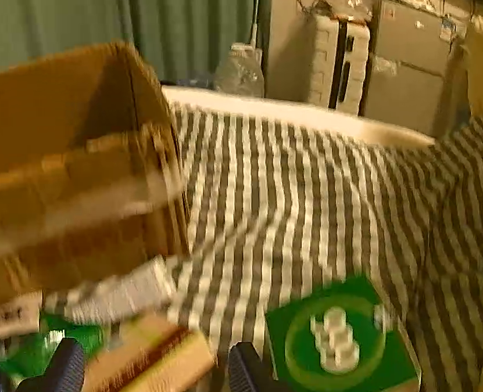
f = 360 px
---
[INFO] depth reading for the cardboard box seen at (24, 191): 194mm.
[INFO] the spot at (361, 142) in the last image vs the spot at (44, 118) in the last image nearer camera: The spot at (44, 118) in the last image.
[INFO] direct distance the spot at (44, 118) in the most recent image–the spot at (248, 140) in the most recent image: 260mm.
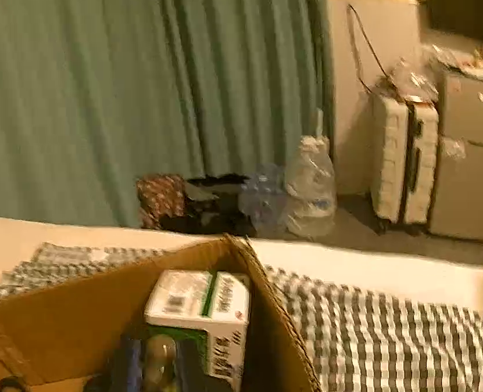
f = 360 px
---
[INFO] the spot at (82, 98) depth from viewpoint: 1262mm.
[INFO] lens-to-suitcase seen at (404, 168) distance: 1563mm.
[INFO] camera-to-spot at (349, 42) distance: 1764mm.
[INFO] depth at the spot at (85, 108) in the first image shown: 404mm.
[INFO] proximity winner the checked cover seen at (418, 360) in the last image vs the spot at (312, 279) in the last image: The checked cover seen at (418, 360) in the last image.
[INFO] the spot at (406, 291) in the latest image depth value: 439mm.
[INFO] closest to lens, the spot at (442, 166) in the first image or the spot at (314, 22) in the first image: The spot at (442, 166) in the first image.
